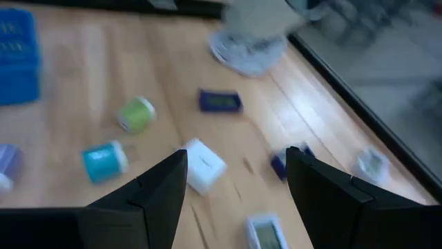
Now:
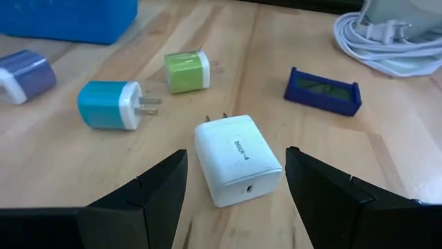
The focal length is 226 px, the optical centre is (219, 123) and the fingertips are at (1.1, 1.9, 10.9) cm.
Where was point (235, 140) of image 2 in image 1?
[201, 159]
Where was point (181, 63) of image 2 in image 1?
[136, 112]
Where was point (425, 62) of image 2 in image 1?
[263, 65]
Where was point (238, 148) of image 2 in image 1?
[205, 163]
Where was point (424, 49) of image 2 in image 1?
[262, 56]
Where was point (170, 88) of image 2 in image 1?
[131, 131]
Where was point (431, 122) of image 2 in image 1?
[273, 104]
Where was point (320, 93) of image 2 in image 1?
[221, 104]
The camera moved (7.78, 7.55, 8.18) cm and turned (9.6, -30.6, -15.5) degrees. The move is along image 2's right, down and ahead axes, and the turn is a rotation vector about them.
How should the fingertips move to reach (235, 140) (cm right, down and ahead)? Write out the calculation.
Match in image 1: (201, 159)
Lens distortion: small
With the camera's turn undone = (201, 159) rotated by (-9.6, 30.6, 15.5) degrees = (313, 216)
Disparity in x = 313 - 235 = 78 px
Pixels from centre = 313 - 219 = 94 px
Depth = (focal length · move right - pixels from centre · move ahead) / disparity = (226 · 7.78 - 94 · 8.18) / 78 = (1758.28 - 768.92) / 78 = 989.36 / 78 = 12.7 cm
Right of the camera = (x - centre x) · depth / focal length = (235 - 219) · 12.7 / 226 = 0.9 cm
Down from the camera = (y - centre y) · depth / focal length = (140 - 123) · 12.7 / 226 = 1.0 cm
Offset = (right, down, depth) - fingertips = (0.9, 1.0, 12.7) - (1.1, 1.9, 10.9) = (-0.2, -0.9, 1.8) cm
Between the fingers? no
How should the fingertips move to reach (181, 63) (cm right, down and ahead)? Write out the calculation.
Match in image 1: (136, 112)
Lens distortion: small
With the camera's turn undone = (136, 112) rotated by (-9.6, 30.6, 15.5) degrees = (260, 145)
Disparity in y = 145 - 63 = 82 px
Pixels from centre = 145 - 123 = 22 px
Depth = (focal length · move down - pixels from centre · move ahead) / disparity = (226 · 7.55 - 22 · 8.18) / 82 = (1706.3 - 179.96) / 82 = 1526.34 / 82 = 18.6 cm
Right of the camera = (x - centre x) · depth / focal length = (181 - 219) · 18.6 / 226 = -3.1 cm
Down from the camera = (y - centre y) · depth / focal length = (63 - 123) · 18.6 / 226 = -4.9 cm
Offset = (right, down, depth) - fingertips = (-3.1, -4.9, 18.6) - (1.1, 1.9, 10.9) = (-4.2, -6.8, 7.7) cm
Between the fingers? no
